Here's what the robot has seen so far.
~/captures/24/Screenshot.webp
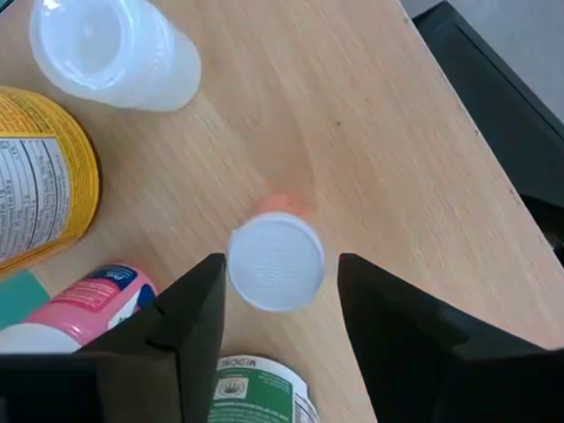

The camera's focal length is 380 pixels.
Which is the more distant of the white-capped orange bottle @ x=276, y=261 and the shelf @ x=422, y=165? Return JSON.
{"value": "shelf"}
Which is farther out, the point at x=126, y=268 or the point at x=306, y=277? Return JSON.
{"value": "point at x=126, y=268"}
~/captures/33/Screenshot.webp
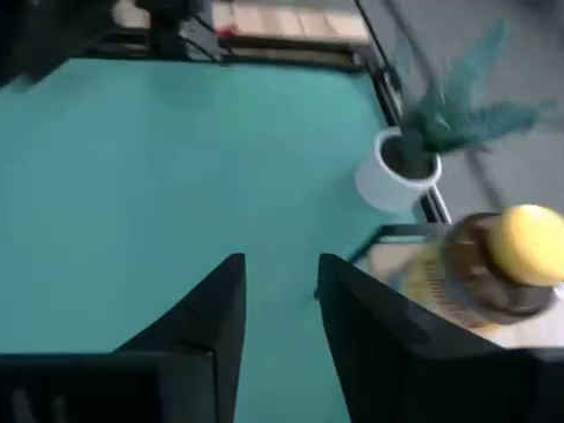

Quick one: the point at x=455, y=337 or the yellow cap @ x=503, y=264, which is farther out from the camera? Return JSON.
{"value": "yellow cap @ x=503, y=264"}
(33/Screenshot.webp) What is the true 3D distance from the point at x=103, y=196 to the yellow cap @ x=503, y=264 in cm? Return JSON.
{"value_cm": 44}
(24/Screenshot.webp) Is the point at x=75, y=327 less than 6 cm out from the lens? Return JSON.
{"value": false}
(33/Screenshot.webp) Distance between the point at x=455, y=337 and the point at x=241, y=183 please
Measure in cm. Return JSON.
{"value_cm": 48}
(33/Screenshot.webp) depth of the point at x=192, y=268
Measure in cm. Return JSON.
{"value_cm": 46}
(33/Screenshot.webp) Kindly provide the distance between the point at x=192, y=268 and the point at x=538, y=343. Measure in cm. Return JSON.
{"value_cm": 35}
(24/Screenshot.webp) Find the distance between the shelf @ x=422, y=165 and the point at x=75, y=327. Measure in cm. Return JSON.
{"value_cm": 14}
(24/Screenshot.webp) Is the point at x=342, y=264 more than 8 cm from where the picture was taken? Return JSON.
{"value": true}
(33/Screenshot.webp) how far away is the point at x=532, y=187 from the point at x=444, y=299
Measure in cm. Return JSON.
{"value_cm": 208}
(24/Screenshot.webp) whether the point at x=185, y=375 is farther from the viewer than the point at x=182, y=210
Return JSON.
{"value": false}
